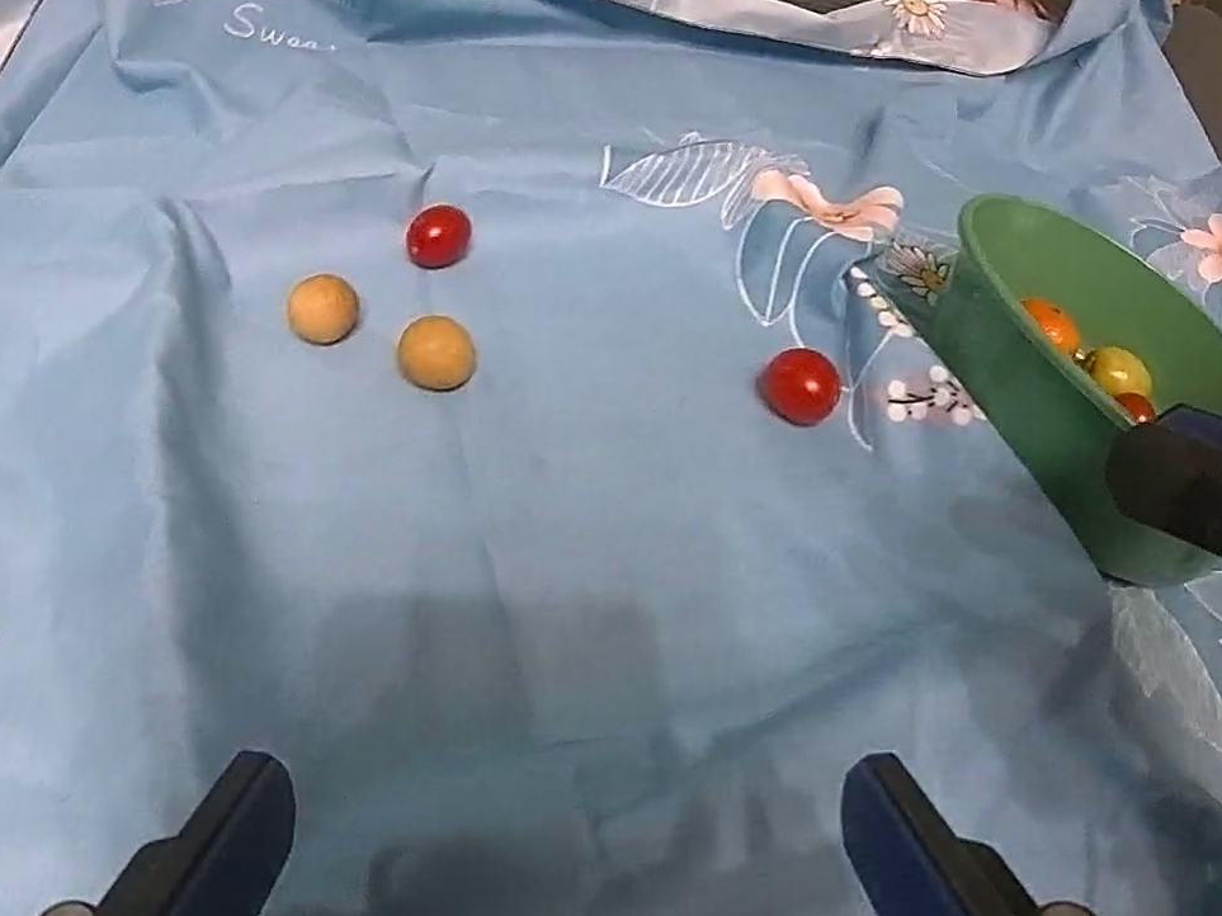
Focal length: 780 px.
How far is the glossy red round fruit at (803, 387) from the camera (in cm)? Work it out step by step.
Physical size ≈ 3.0 cm
Edge pixels: (774, 357), (830, 414)
Apparent size = sqrt((830 - 774)^2 + (414 - 357)^2) = 80 px
Distance from the camera = focal length * physical size / apparent size = 780 * 3.0 / 80 = 29.2 cm
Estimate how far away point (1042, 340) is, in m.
0.23
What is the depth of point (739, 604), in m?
0.23
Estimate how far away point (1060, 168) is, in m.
0.60
